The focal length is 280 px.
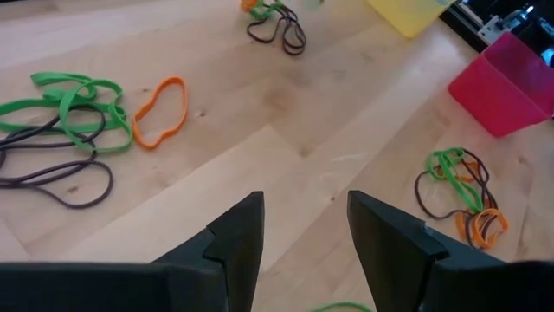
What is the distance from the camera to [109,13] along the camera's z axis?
0.26m

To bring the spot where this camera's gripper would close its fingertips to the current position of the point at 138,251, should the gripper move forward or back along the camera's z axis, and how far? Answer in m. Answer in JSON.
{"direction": "forward", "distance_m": 0.069}

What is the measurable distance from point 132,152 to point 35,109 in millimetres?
71

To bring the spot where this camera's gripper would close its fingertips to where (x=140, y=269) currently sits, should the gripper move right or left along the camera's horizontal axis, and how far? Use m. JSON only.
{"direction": "left", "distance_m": 0.027}

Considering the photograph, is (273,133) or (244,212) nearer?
(244,212)

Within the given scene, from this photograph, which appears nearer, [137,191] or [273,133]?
[137,191]

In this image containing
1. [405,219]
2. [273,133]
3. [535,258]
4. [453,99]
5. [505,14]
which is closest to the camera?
[405,219]

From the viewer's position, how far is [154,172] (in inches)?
8.15

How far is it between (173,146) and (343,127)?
0.579 ft

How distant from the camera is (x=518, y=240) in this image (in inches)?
12.78

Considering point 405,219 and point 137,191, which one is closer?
point 405,219

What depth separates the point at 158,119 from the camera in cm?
22.9

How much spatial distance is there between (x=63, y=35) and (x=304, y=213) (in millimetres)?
252

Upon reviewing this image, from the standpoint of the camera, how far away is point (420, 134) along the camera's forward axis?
35.4 cm

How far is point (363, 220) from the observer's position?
90mm

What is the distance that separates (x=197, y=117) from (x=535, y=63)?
59.0 cm

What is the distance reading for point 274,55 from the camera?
12.72 inches

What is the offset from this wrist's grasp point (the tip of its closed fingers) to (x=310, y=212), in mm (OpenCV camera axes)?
(16, 27, 130)

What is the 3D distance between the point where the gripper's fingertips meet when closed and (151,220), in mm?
128

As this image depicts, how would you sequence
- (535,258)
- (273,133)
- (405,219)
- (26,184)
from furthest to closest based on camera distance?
(535,258) → (273,133) → (26,184) → (405,219)

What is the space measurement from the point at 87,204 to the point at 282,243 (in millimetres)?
137

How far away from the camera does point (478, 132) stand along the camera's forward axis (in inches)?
16.19

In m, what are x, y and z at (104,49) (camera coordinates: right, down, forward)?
(-0.152, -0.095, 0.242)

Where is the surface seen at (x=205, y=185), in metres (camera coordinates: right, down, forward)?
(-0.057, 0.020, 0.217)

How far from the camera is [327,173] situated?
26.7 centimetres

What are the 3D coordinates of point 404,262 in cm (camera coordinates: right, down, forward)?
(3.0, 2.5, 6.7)
